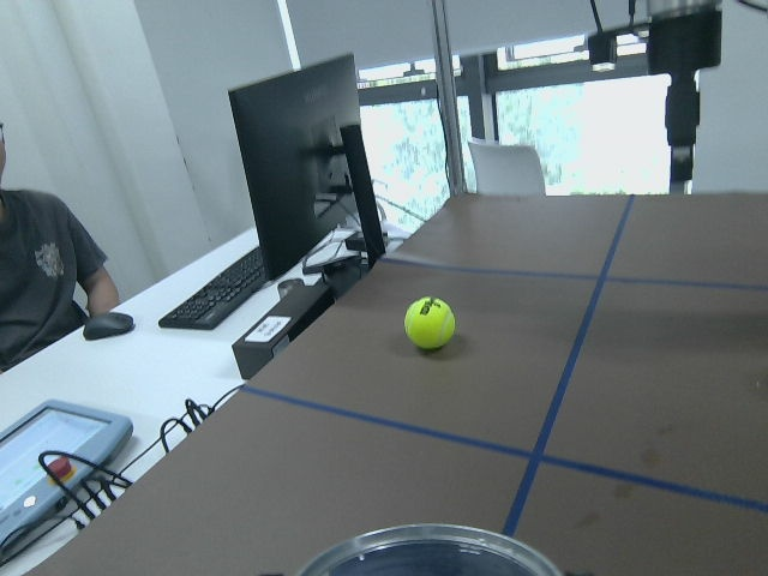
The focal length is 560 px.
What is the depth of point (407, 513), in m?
0.52
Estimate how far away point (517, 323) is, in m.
0.78
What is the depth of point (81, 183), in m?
2.36
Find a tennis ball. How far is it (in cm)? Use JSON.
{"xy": [430, 323], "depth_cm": 72.8}
